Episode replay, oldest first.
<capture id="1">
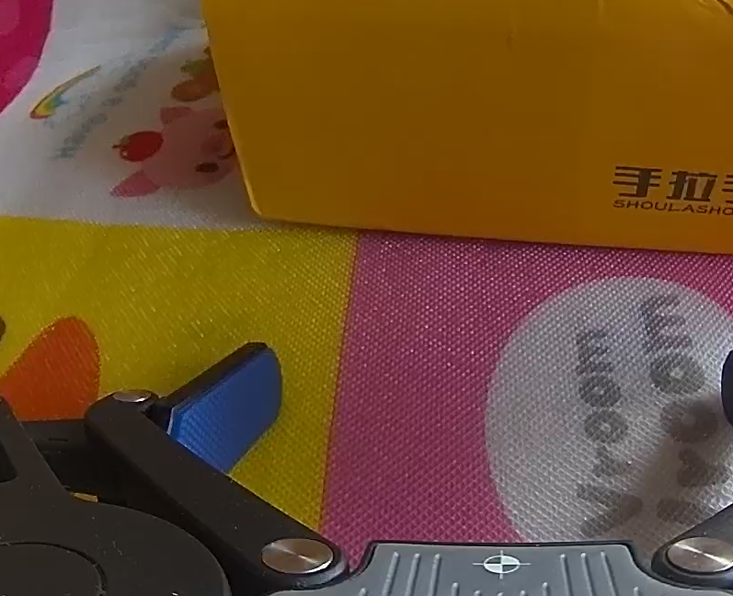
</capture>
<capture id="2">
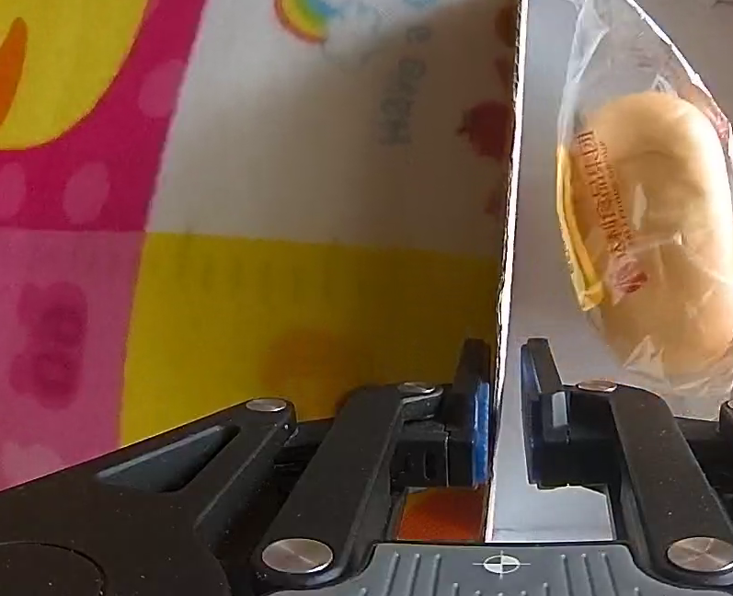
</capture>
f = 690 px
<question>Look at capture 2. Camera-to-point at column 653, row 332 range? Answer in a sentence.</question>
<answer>In camera coordinates, the point at column 653, row 332 has a depth of 140 mm.</answer>
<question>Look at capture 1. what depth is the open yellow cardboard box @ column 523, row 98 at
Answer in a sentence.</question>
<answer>The camera is separated from the open yellow cardboard box @ column 523, row 98 by 148 mm.</answer>
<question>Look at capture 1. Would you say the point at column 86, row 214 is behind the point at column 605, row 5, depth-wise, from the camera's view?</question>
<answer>Yes.</answer>
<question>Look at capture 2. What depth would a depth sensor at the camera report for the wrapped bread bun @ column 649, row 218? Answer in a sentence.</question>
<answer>The distance from the camera to the wrapped bread bun @ column 649, row 218 is 135 mm.</answer>
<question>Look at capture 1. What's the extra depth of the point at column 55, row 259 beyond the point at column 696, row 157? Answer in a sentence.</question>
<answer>The front-to-back separation from the point at column 696, row 157 back to the point at column 55, row 259 is 52 mm.</answer>
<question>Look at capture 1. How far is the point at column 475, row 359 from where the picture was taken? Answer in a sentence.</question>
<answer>The distance from the camera to the point at column 475, row 359 is 162 mm.</answer>
